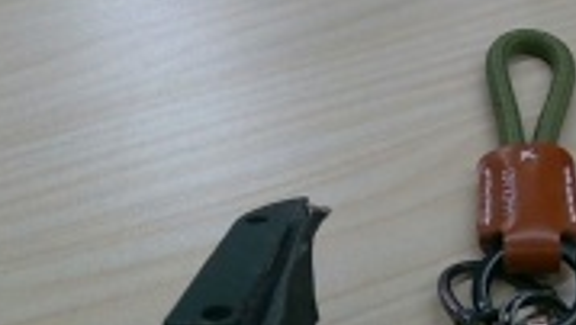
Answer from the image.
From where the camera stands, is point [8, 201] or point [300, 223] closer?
Point [300, 223]
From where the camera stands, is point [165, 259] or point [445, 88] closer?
Point [165, 259]
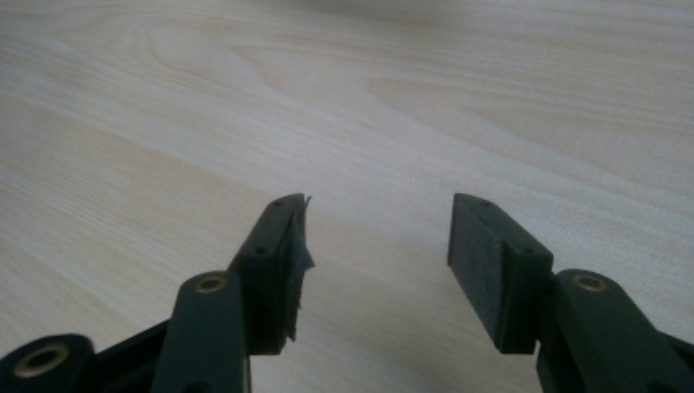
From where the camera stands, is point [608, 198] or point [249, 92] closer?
Point [608, 198]
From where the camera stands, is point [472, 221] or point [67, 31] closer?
Point [472, 221]
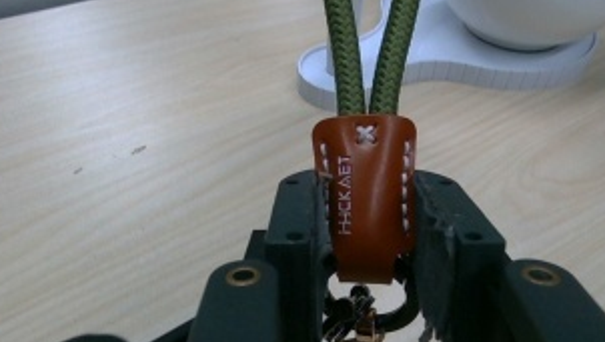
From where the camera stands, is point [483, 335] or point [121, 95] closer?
Point [483, 335]
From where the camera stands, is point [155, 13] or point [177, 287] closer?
Point [177, 287]
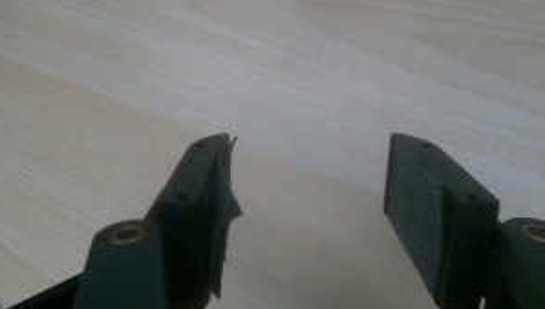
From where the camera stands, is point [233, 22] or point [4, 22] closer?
Point [233, 22]
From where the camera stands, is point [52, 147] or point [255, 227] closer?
Point [255, 227]
